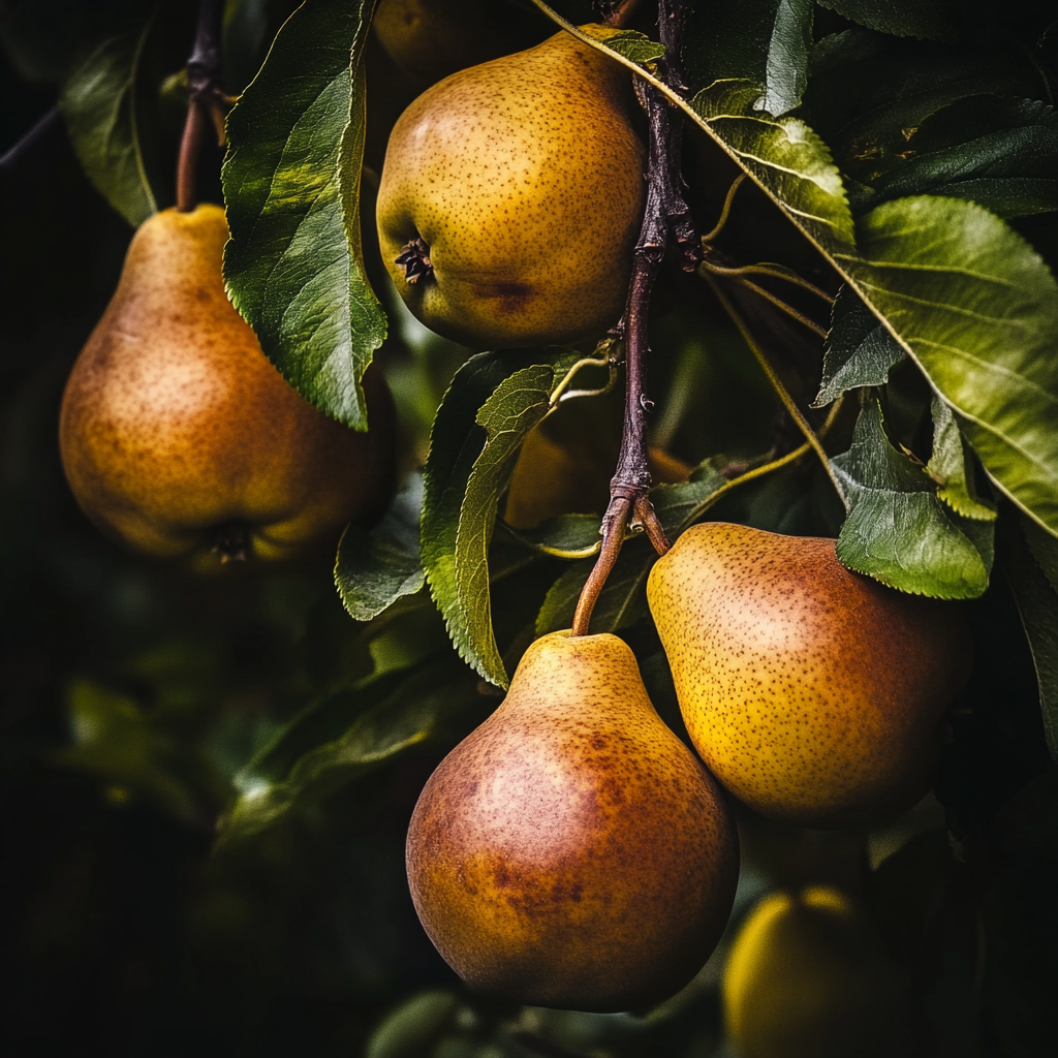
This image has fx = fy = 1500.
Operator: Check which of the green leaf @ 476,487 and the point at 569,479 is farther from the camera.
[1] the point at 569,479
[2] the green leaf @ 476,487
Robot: 1
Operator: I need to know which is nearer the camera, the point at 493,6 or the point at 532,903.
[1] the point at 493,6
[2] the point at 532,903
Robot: 2
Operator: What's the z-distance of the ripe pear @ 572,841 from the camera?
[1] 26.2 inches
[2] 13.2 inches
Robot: 2
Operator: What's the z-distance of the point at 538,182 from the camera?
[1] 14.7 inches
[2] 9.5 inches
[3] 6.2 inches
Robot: 1
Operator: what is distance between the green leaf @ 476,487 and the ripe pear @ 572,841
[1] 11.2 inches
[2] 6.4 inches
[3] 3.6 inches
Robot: 3
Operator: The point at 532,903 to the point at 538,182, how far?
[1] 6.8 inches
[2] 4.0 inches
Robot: 1
